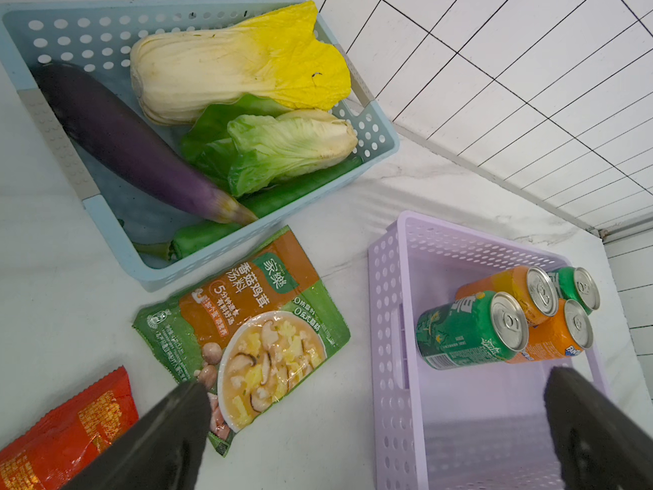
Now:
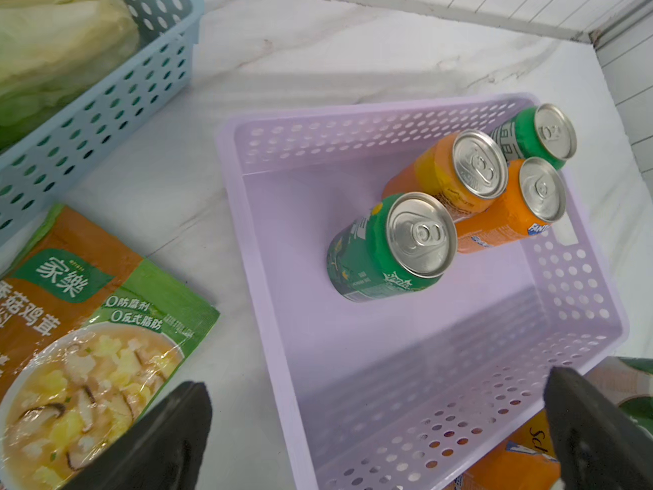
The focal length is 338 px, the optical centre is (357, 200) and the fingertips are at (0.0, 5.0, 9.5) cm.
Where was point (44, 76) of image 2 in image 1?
[326, 159]
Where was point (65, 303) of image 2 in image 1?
[273, 291]
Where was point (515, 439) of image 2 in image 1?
out of view
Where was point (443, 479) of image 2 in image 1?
out of view
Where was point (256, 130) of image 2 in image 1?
[411, 224]
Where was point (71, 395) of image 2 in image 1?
[260, 354]
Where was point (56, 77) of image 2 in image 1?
[328, 160]
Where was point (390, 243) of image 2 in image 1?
[492, 318]
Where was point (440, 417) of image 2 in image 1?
[480, 485]
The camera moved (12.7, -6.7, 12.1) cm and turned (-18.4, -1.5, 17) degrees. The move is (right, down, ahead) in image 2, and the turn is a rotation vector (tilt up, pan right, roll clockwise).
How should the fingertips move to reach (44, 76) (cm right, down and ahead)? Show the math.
Same point in image 1: (326, 159)
Lens distortion: small
Corrected for the turn = (326, 159) rotated by (18.4, 1.5, -17) degrees = (304, 53)
Parallax in x = 304 - 44 = 260 px
Pixels from centre = 304 - 357 = -53 px
Depth = (focal length * move right - pixels from centre * move ahead) / parallax = (338 * 12.7 - (-53) * 12.1) / 260 = (4292.6 - (-641.3)) / 260 = 4933.9 / 260 = 19.0 cm
Right of the camera ~ -17.7 cm
Down from the camera ~ -6.5 cm
Offset = (right, down, depth) - fingertips = (-17.7, -6.5, 19.0) - (0.0, 5.0, 9.5) = (-17.7, -11.5, 9.5) cm
Between the fingers? no
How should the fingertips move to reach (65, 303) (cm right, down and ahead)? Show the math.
Same point in image 1: (273, 291)
Lens distortion: small
Corrected for the turn = (273, 291) rotated by (18.4, 1.5, -17) degrees = (299, 200)
Parallax in x = 299 - 65 = 234 px
Pixels from centre = 299 - 357 = -58 px
Depth = (focal length * move right - pixels from centre * move ahead) / parallax = (338 * 12.7 - (-58) * 12.1) / 234 = (4292.6 - (-701.8)) / 234 = 4994.4 / 234 = 21.3 cm
Right of the camera ~ -18.6 cm
Down from the camera ~ 6.1 cm
Offset = (right, down, depth) - fingertips = (-18.6, 6.1, 21.3) - (0.0, 5.0, 9.5) = (-18.6, 1.1, 11.8) cm
Between the fingers? no
